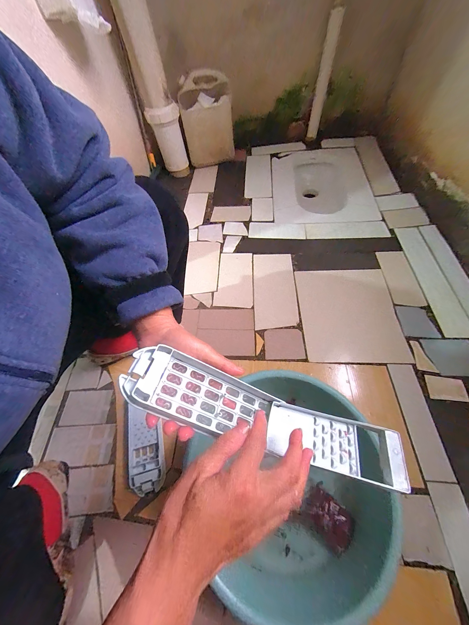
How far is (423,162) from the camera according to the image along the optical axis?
1024mm

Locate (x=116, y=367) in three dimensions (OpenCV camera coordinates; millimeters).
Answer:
(-306, 142, 578)

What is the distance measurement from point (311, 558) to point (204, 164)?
1.41m

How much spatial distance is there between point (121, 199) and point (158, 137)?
38.80 inches

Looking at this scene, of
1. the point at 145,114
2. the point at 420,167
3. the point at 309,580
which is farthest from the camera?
the point at 420,167

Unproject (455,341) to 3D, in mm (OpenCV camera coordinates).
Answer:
(579, 77, 584)

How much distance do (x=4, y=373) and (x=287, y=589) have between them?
18.73 inches

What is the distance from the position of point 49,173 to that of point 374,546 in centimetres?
63.5

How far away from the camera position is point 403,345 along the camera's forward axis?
1.932ft

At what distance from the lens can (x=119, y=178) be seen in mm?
254

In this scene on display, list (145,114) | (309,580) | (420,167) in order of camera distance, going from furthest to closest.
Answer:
(420,167), (145,114), (309,580)

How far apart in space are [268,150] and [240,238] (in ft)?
2.13

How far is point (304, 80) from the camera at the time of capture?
2.815ft

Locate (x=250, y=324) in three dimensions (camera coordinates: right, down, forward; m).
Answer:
(0.046, 0.034, 0.648)

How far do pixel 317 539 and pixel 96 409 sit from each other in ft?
1.71

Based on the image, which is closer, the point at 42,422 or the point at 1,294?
the point at 1,294

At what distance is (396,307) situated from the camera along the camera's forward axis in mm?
652

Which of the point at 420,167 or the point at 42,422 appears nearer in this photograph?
the point at 42,422

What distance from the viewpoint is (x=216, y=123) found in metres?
1.00

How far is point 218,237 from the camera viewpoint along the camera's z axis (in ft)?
2.82

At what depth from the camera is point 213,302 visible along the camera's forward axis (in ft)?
2.28

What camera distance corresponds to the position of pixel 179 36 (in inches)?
30.52
